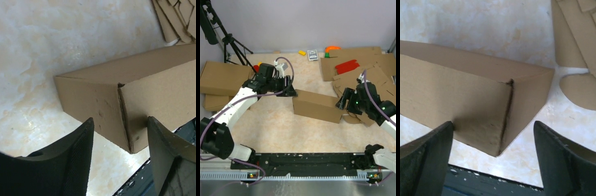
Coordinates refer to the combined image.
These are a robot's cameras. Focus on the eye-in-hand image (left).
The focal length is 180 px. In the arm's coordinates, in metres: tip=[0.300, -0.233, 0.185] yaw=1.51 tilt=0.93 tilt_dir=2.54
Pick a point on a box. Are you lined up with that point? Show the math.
Box: pixel (174, 77)
Going straight down, the gripper lands at: (121, 121)
Error right in the image ≈ 0.050 m
Error up in the image ≈ 0.036 m
Image right, in the arm's axes = (cos(yaw), sin(yaw)) = (cos(1.51), sin(1.51)) = (0.061, 0.998)
Image up, in the arm's axes = (-sin(yaw), cos(yaw)) = (-0.998, 0.061)
Move = error right × image right + error up × image up = 0.050 × (0.061, 0.998) + 0.036 × (-0.998, 0.061) = (-0.033, 0.052) m
Goal = tip + move = (0.300, -0.233) + (-0.033, 0.052) = (0.267, -0.181) m
Length of the move = √((-0.033)² + 0.052²) = 0.062 m
Lined up (within 0.02 m)? 0.062 ≥ 0.02, so no
